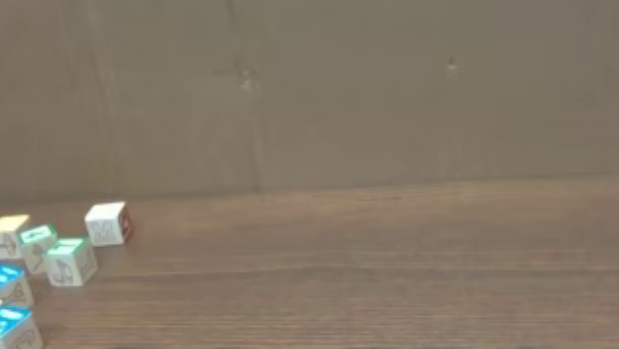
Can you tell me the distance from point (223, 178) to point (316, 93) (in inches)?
5.25

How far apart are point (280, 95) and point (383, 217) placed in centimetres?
15.4

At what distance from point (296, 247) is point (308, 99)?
0.15m

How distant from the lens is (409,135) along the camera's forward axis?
612mm

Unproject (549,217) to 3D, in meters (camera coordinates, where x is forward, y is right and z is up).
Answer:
(0.529, 0.198, -0.036)

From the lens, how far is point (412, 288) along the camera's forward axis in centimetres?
45.6

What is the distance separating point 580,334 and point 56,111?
1.752ft

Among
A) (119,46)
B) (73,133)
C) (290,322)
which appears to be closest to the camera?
(290,322)

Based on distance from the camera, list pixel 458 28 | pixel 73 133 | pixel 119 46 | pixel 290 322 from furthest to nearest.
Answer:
1. pixel 73 133
2. pixel 119 46
3. pixel 458 28
4. pixel 290 322

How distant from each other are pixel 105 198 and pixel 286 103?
23.4cm

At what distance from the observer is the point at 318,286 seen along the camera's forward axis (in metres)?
0.47

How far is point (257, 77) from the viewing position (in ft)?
2.01

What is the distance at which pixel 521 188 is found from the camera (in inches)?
23.18

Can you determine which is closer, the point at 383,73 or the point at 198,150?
the point at 383,73

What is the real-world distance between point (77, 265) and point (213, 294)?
121 mm

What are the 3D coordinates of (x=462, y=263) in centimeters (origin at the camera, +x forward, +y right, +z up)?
(48.3, 11.5, -6.7)

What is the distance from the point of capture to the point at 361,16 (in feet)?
1.89

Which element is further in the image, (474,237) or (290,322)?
(474,237)

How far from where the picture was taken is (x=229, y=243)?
0.56 meters

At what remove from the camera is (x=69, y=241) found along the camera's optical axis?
1.723 ft

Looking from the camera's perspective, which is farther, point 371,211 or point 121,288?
point 371,211

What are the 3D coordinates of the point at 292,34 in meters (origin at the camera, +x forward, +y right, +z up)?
(0.591, -0.015, 0.127)

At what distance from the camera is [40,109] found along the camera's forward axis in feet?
2.18
